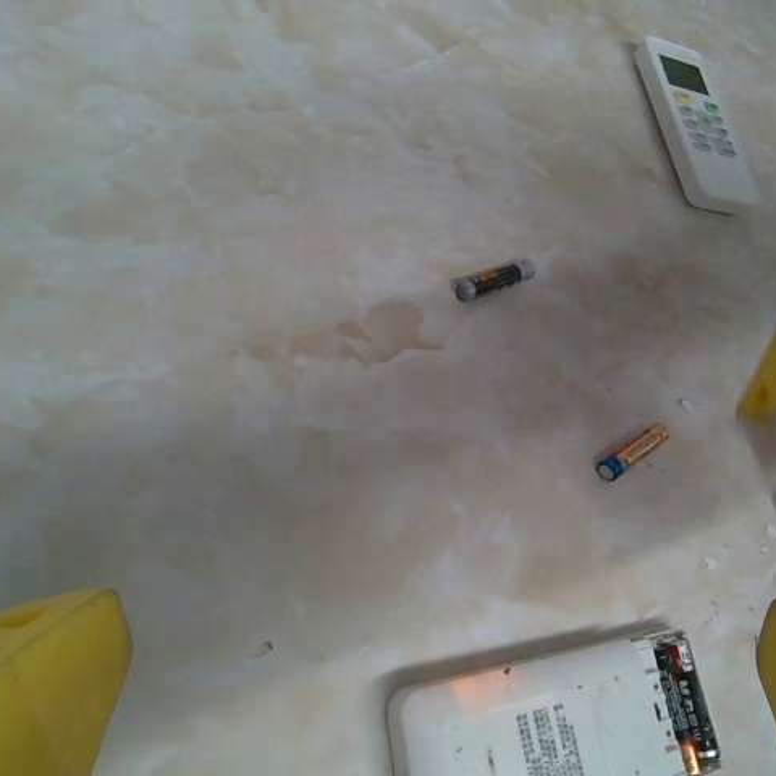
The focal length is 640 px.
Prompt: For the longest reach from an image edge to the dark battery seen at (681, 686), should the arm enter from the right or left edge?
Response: left

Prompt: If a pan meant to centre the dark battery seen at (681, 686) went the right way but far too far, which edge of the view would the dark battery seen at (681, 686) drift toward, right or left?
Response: left

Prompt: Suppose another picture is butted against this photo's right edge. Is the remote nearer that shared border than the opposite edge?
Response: yes

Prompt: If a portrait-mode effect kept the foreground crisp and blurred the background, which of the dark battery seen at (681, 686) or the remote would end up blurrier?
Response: the remote

